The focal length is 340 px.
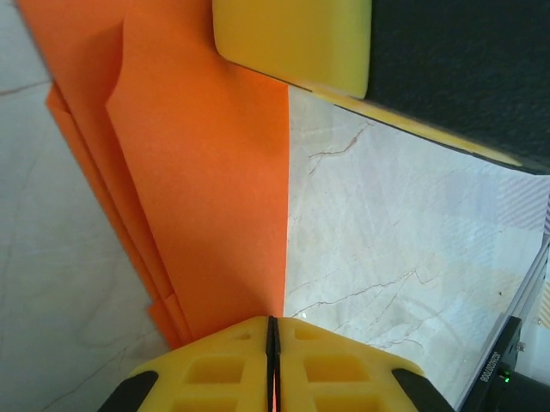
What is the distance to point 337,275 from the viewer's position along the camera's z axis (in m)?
0.121

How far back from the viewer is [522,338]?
1.435 feet

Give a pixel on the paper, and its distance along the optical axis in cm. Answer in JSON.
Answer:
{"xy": [198, 189], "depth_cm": 7.5}

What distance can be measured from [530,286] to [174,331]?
534 mm

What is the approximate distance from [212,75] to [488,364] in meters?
0.385

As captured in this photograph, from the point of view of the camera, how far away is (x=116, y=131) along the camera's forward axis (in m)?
0.062

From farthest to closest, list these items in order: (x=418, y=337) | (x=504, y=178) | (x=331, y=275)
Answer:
(x=504, y=178), (x=418, y=337), (x=331, y=275)

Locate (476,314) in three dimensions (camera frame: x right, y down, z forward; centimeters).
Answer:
(16.8, 8.8, 27.2)

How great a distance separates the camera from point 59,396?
6.3 cm

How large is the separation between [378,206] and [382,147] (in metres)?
0.023

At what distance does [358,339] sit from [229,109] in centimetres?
11.0

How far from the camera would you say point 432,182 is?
0.551 ft

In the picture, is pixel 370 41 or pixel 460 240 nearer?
pixel 370 41

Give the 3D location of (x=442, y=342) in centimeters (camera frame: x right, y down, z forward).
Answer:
(11.4, 9.0, 22.1)

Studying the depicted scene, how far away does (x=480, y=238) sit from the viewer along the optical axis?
9.67 inches

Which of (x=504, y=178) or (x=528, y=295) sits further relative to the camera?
(x=528, y=295)

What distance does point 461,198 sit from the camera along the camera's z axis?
202 mm

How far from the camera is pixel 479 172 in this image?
0.219 m
